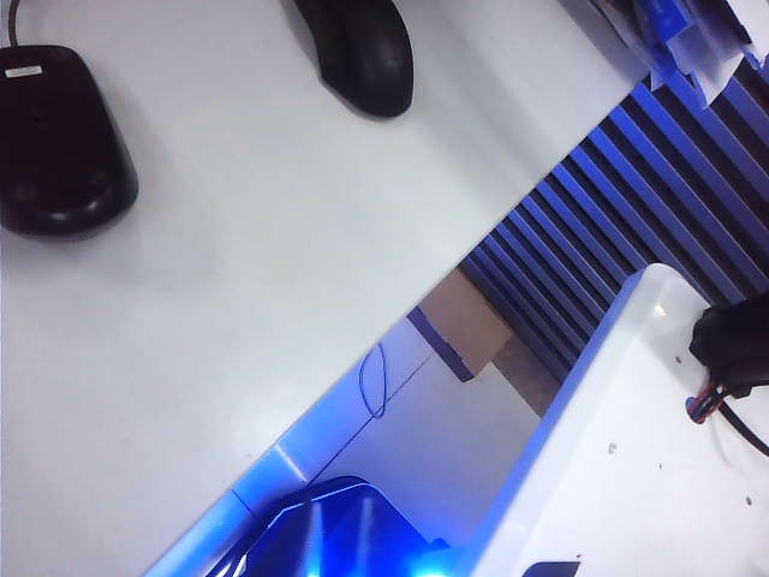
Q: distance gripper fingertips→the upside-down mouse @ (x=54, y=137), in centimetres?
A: Around 21.0 cm.
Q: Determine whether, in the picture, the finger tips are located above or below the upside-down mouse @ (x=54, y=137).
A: Below.
